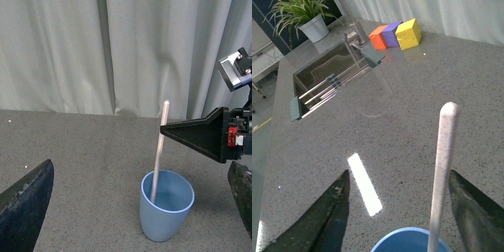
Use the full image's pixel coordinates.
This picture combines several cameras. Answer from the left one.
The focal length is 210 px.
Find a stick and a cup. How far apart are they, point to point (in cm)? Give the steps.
Stick: pixel (158, 157), depth ≈ 30.9 cm
Cup: pixel (165, 212), depth ≈ 28.4 cm
Gap in the image plane ≈ 7.2 cm
Depth gap = 30.9 - 28.4 = 2.5 cm
Total distance = √(gap in the image plane² + depth gap²) = √(7.2² + 2.5²) = 7.6 cm
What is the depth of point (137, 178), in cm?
46.9
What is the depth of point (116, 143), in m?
0.573
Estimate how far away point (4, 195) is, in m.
0.073
